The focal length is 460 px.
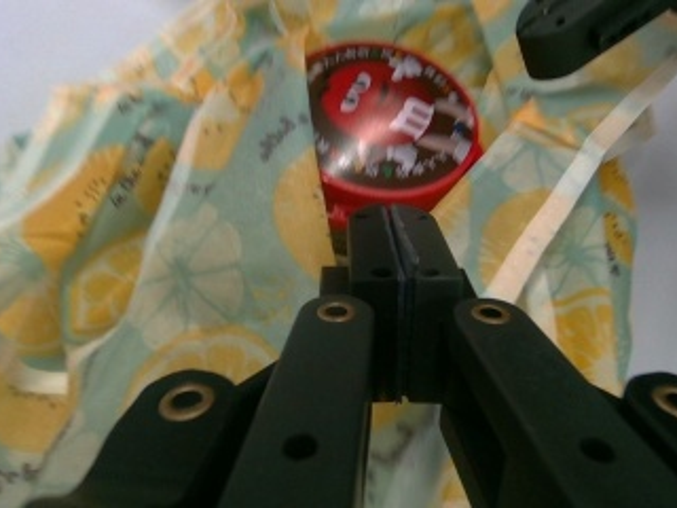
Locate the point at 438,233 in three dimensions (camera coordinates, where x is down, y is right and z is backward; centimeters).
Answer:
(-0.4, 2.2, -9.9)

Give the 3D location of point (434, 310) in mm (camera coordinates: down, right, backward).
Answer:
(10, 18, -84)

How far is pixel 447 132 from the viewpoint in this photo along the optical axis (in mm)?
140

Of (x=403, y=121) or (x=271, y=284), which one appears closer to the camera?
(x=271, y=284)

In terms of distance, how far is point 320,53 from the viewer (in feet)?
0.49

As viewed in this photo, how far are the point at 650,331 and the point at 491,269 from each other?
133mm

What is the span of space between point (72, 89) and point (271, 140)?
0.09 metres

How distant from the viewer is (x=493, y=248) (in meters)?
0.12

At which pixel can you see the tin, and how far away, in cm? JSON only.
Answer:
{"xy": [392, 121], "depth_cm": 13.9}

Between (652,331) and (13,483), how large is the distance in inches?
9.50

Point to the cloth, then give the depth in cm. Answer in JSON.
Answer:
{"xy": [172, 263], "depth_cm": 11.8}

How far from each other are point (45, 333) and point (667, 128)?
32.8cm

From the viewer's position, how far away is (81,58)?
243 mm

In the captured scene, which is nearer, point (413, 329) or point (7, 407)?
point (413, 329)

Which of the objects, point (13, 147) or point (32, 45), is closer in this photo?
point (13, 147)

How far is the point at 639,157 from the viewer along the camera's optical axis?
251 millimetres

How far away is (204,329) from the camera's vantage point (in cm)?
11.3

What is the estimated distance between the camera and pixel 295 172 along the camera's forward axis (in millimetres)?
125

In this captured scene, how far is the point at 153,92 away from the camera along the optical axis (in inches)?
6.72
